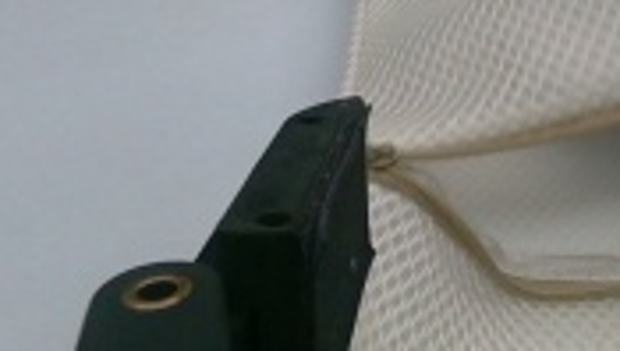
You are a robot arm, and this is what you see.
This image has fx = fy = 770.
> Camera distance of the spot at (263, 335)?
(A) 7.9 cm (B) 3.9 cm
A
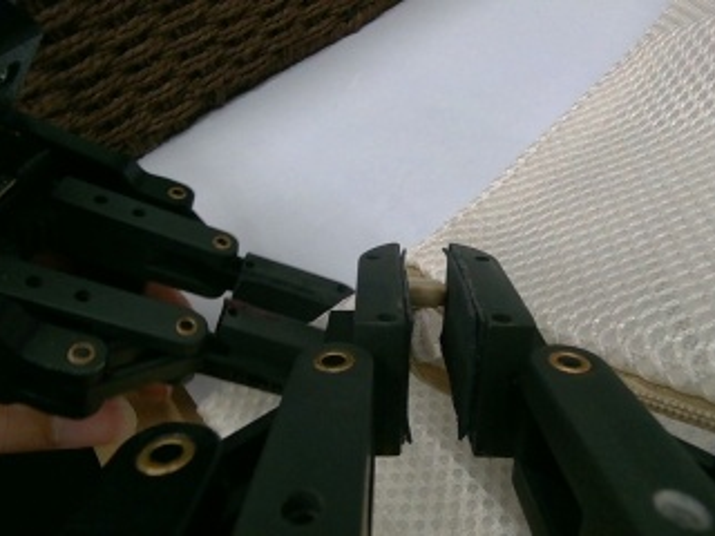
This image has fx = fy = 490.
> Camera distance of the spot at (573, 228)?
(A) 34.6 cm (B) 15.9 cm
B
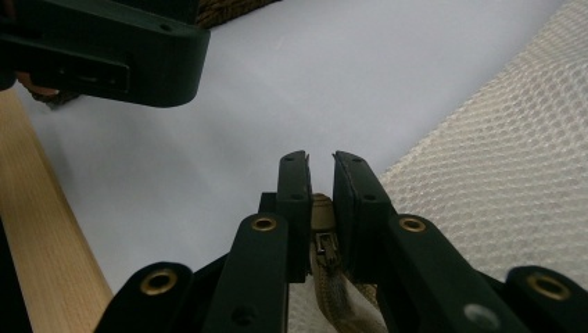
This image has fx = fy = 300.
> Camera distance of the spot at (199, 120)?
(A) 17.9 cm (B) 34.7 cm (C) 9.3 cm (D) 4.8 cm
A
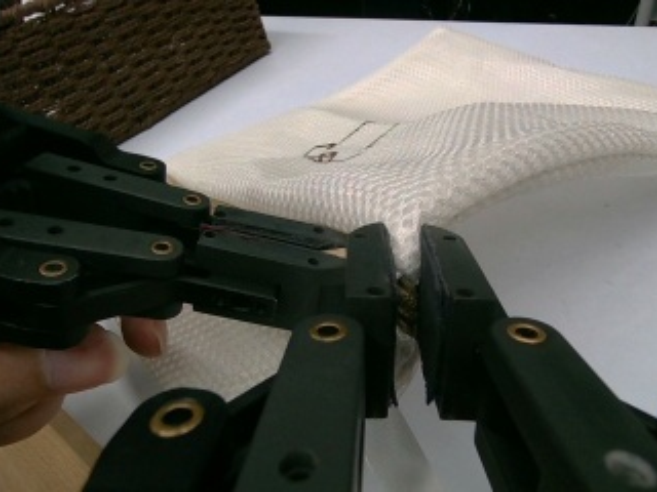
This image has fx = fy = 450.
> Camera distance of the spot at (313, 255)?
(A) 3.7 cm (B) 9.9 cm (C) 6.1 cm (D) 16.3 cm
B
